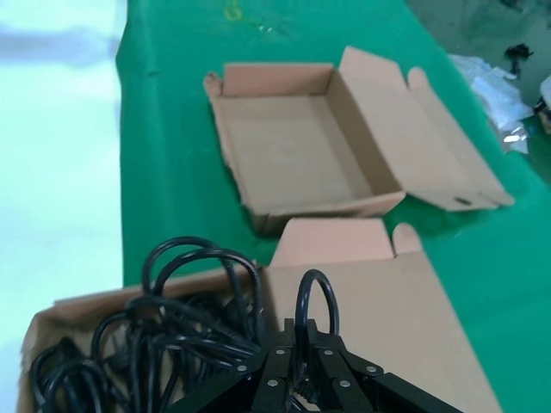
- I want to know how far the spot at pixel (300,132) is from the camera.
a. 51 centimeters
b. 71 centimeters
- a. 51 centimeters
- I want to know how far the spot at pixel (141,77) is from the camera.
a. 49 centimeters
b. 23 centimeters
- a. 49 centimeters
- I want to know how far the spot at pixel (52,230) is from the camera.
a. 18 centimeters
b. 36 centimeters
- b. 36 centimeters
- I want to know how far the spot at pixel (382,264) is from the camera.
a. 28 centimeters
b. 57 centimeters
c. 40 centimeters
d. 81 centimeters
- c. 40 centimeters
